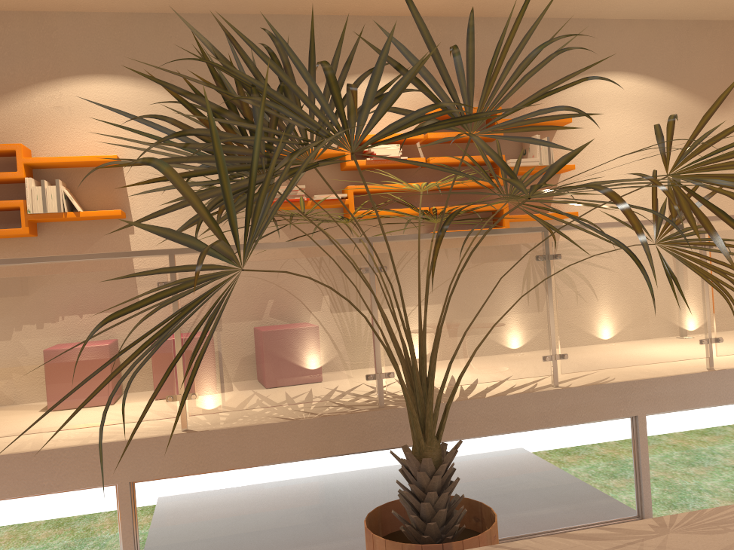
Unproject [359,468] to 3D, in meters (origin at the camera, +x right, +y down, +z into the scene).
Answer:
(-0.04, 1.00, 3.46)

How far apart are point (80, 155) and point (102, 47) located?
2.48 ft

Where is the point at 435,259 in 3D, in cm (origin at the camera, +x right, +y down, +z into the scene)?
(15, -3, 148)

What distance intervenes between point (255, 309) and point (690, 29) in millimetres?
4487

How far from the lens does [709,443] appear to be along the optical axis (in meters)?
3.92

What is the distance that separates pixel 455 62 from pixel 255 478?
7.32ft

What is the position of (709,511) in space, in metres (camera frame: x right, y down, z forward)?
(1.39, 0.96, 2.71)

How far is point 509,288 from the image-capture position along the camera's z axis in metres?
3.64

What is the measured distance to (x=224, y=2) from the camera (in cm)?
453

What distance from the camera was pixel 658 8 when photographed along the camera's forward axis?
5.23 m

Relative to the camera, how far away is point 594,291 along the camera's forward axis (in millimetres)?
3751

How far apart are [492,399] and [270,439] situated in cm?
119

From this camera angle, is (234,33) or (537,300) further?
(234,33)

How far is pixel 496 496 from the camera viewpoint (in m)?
3.62

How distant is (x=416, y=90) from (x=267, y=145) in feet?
1.83

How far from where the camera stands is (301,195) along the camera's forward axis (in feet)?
15.0

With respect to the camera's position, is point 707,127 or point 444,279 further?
point 707,127

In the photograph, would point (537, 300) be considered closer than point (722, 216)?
No

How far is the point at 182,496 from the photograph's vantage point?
3.26 meters

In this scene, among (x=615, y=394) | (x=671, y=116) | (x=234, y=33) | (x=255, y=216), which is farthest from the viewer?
(x=234, y=33)

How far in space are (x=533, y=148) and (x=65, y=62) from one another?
11.0 feet

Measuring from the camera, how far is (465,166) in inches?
201

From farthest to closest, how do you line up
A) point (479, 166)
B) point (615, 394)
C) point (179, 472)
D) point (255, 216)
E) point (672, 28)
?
point (672, 28) > point (615, 394) > point (479, 166) > point (179, 472) > point (255, 216)
